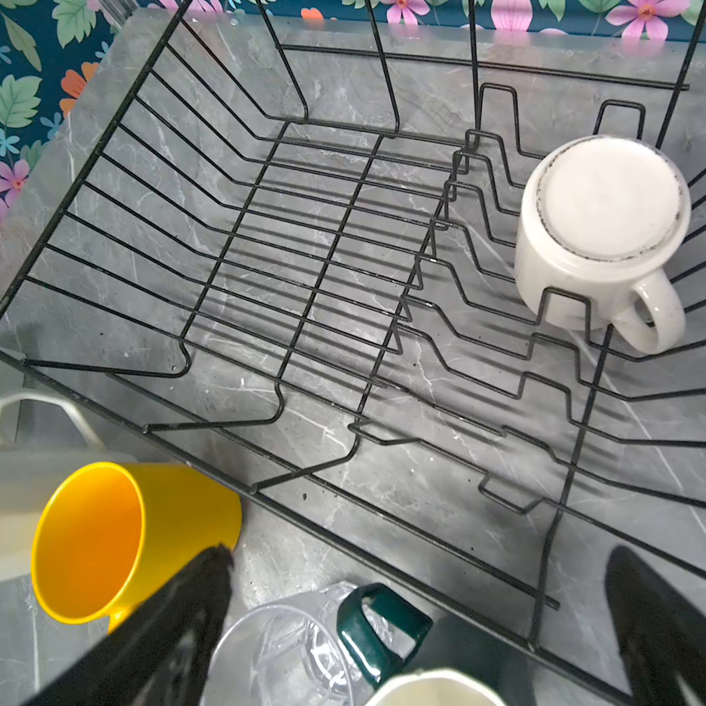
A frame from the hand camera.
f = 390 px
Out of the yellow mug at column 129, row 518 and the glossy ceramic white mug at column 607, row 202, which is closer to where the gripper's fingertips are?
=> The glossy ceramic white mug.
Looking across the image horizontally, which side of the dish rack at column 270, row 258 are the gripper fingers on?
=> Right.
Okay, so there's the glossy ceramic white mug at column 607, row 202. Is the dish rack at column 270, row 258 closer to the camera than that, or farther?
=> Farther.
